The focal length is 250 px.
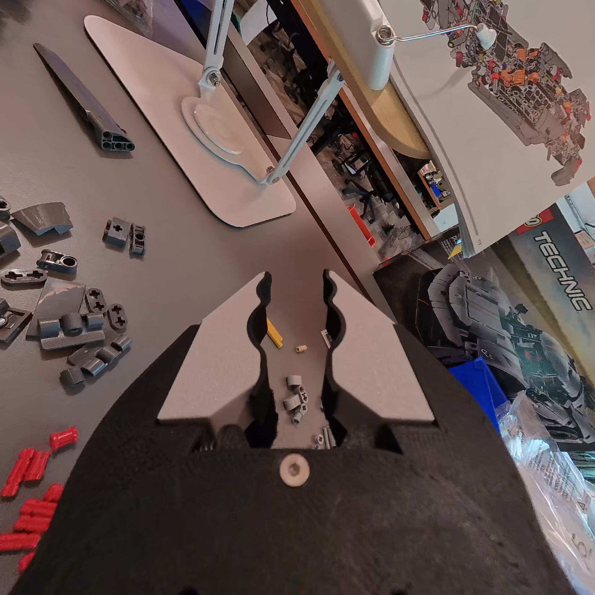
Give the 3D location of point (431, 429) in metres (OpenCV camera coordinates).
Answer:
(0.033, 0.032, 0.061)

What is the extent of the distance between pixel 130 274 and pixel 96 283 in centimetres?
1.9

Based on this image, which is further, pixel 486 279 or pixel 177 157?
pixel 486 279

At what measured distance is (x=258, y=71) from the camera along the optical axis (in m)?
0.49

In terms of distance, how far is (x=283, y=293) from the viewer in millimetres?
266

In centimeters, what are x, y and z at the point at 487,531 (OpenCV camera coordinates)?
(3.2, 3.9, 4.2)

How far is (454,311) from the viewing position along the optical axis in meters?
0.42

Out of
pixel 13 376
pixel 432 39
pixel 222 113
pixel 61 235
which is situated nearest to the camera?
pixel 13 376

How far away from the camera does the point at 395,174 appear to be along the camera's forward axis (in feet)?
4.80

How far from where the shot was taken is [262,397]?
0.07 m

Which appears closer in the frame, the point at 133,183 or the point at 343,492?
the point at 343,492

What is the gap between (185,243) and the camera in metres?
0.20

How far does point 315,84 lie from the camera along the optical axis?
3215mm

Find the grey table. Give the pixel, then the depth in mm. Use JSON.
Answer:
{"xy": [193, 289], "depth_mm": 191}

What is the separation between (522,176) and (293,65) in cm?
458.4

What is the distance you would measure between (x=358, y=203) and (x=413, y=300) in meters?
3.27

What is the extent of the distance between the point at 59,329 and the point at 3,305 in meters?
0.02

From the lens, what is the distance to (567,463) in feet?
1.05
